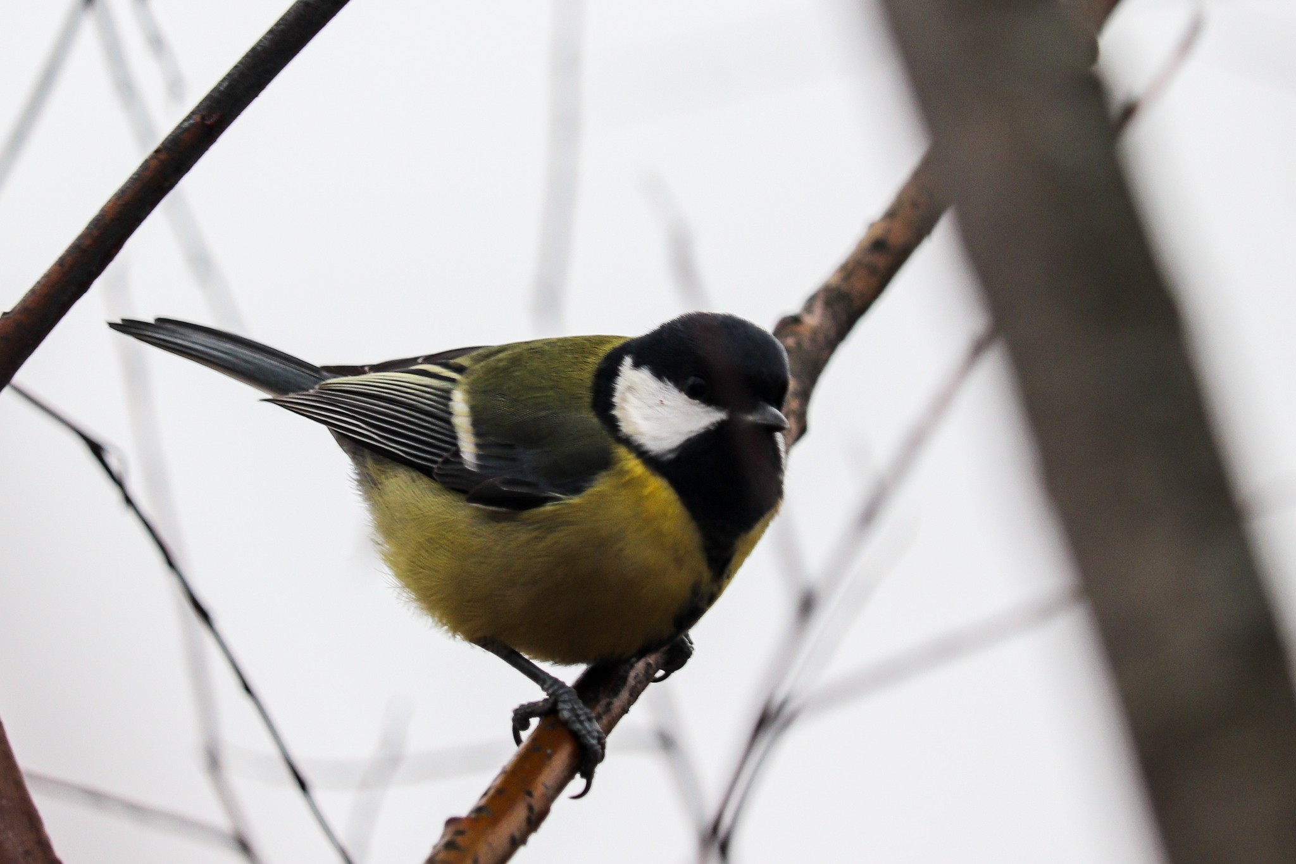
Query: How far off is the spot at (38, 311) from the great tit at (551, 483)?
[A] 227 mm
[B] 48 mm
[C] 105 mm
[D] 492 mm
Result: [C] 105 mm
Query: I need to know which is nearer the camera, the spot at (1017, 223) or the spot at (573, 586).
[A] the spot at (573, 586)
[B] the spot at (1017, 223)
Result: [B] the spot at (1017, 223)
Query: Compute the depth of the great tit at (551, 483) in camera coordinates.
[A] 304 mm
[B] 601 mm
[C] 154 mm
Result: [A] 304 mm
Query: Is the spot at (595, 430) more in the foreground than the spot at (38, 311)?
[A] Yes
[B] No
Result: [B] No
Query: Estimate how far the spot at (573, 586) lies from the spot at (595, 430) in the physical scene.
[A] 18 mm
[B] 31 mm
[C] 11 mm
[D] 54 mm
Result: [B] 31 mm
